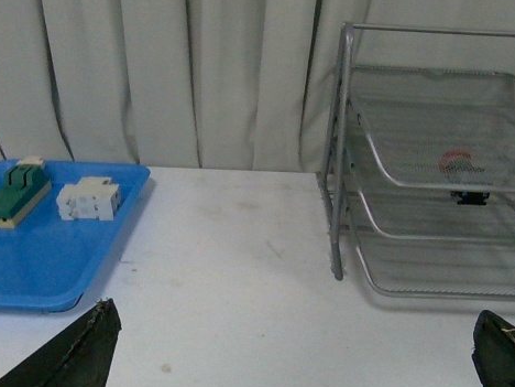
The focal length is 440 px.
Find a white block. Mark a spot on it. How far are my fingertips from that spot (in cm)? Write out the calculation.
Where the fingertips would meet: at (287, 306), depth ≈ 10.2 cm
White block: at (88, 199), depth ≈ 60.1 cm
Ahead = object depth − fingertip depth = 60.1 − 10.2 = 49.9 cm
Right of the fingertips ≈ -22.9 cm
Down from the fingertips ≈ -4.1 cm
Distance = √(ahead² + right² + down²) = √(49.9² + (-22.9)² + (-4.1)²) = 55.1 cm
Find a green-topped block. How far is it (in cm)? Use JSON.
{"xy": [12, 194], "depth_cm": 62.0}
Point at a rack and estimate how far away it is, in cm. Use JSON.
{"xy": [342, 141], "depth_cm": 49.5}
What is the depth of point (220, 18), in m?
0.60
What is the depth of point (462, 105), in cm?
67.2
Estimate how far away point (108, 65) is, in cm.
64.3
